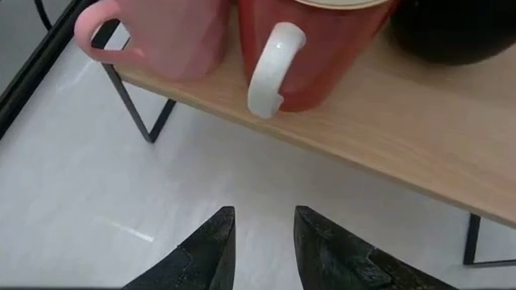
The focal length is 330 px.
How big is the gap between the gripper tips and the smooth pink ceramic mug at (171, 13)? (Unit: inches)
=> The Euclidean distance from the gripper fingertips to the smooth pink ceramic mug at (171, 13) is 5.7 inches.
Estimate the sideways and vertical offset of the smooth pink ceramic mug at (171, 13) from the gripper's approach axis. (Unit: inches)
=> The alignment correction needed for the smooth pink ceramic mug at (171, 13) in gripper coordinates is 1.9 inches left and 3.0 inches up.
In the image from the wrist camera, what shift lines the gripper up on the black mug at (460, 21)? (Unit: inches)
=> To center the black mug at (460, 21) on the tool axis, the gripper moves 5.4 inches right and 2.9 inches up.
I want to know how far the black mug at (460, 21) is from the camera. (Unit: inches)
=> The black mug at (460, 21) has a depth from the camera of 8.4 inches.
